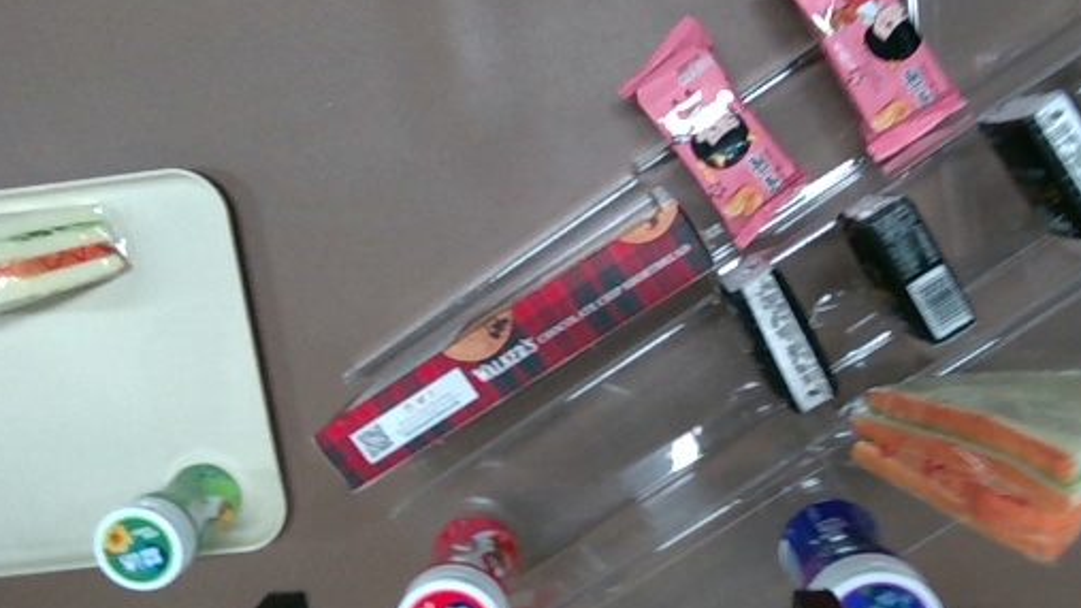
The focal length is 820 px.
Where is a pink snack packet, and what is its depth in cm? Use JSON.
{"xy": [736, 161], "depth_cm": 46.6}
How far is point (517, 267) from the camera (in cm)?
53.9
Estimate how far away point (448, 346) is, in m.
0.445
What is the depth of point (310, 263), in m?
0.546
